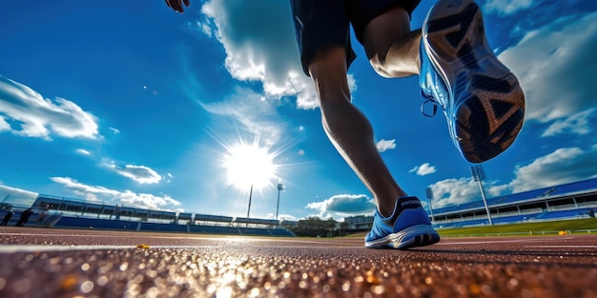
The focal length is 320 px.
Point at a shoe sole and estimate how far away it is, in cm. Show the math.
Location: (407, 238)
Edges: (365, 246), (437, 233)
Size in the image = √((437 − 365)² + (246 − 233)²) = 73 px
Physical size ≈ 18.2 cm
Distance from the camera = focal length × physical size ÷ size in the image = 320 × 18.2 ÷ 73 = 79.8 cm
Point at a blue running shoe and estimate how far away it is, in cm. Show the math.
Location: (402, 228)
Edges: (365, 236), (429, 221)
Size in the image = √((429 − 365)² + (236 − 221)²) = 66 px
Physical size ≈ 16.9 cm
Distance from the camera = focal length × physical size ÷ size in the image = 320 × 16.9 ÷ 66 = 81.9 cm
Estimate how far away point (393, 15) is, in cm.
100.2
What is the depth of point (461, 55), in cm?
74.0
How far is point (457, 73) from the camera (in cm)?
74.0
